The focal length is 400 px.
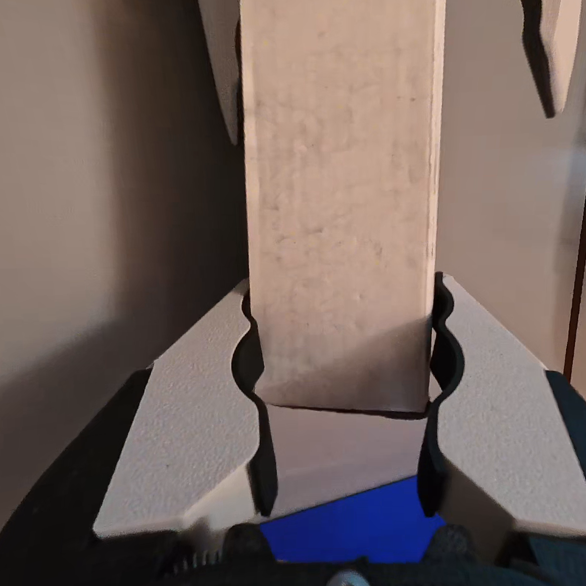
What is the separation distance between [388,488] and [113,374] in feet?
0.59

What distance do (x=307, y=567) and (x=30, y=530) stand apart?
42mm

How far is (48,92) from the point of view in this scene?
6.18 inches

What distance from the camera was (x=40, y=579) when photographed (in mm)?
58

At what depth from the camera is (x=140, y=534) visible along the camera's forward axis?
6.2cm

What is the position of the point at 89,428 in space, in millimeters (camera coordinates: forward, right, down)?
(81, -37, 26)

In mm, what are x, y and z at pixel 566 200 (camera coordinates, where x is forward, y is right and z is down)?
(359, 263, -87)

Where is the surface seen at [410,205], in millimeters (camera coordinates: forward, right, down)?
(106, 32, -23)

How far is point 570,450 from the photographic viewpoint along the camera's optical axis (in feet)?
0.21

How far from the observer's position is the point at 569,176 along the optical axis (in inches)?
14.12

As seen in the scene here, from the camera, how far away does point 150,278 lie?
0.578 ft

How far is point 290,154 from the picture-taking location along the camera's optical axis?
0.368 ft

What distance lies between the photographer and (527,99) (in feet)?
1.02

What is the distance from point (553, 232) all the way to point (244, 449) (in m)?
0.38

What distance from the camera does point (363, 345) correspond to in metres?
0.11

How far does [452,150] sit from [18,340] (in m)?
0.26
